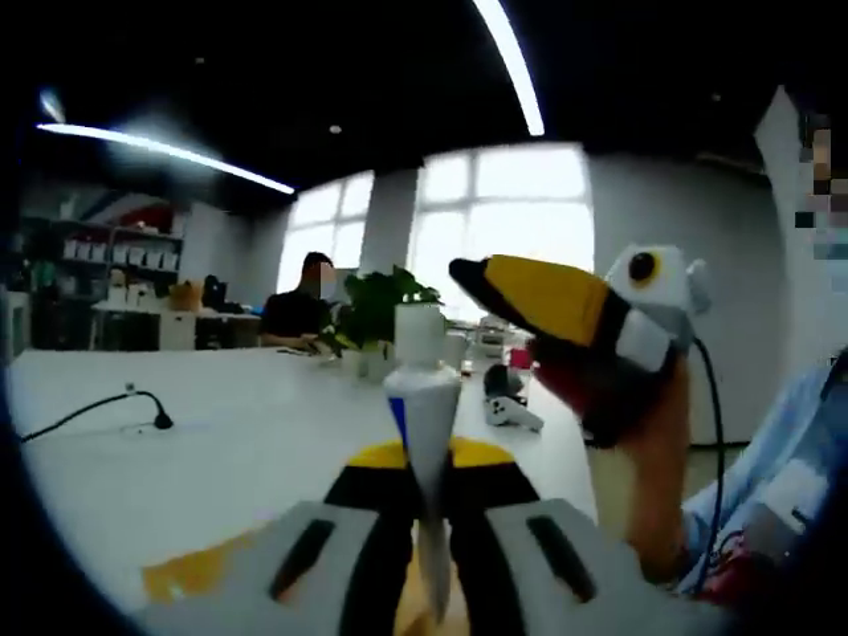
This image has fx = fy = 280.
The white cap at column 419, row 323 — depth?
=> 9 centimeters
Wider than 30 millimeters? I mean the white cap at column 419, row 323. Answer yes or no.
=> No
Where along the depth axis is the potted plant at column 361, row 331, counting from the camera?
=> 85 centimeters
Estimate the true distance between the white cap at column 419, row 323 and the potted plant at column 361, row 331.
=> 79 centimeters
